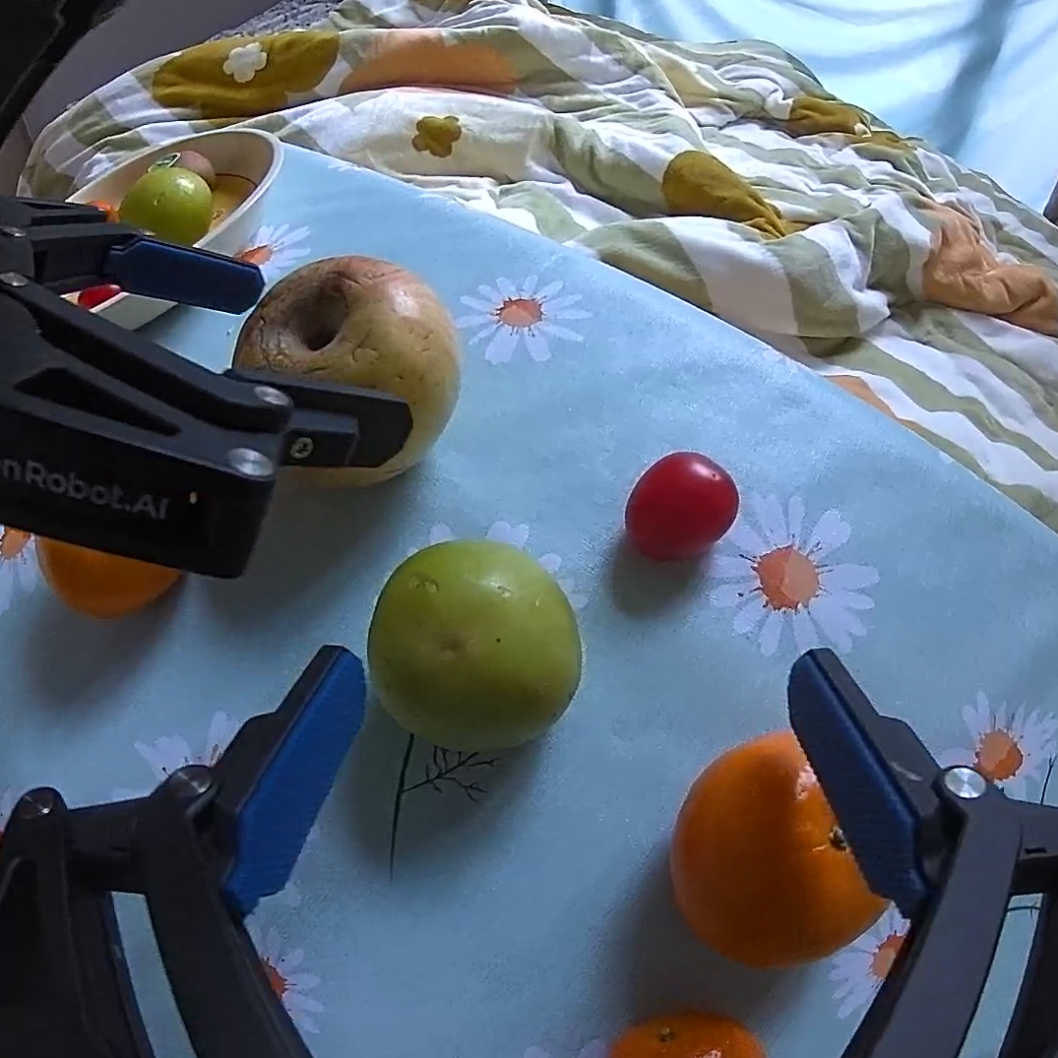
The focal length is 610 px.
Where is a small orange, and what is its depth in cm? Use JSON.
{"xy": [770, 888], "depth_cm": 9.9}
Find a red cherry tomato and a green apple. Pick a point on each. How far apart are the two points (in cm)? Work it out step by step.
Red cherry tomato: at (682, 505), depth ≈ 17.0 cm
Green apple: at (474, 643), depth ≈ 12.2 cm
Difference across the image ≈ 5.9 cm
Depth difference = 17.0 - 12.2 = 4.8 cm
Total distance = sqrt(difference across the image^2 + depth difference^2) = sqrt(5.9^2 + 4.8^2) = 7.6 cm
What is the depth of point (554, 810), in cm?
14.4
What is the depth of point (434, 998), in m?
0.113
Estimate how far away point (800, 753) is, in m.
0.119
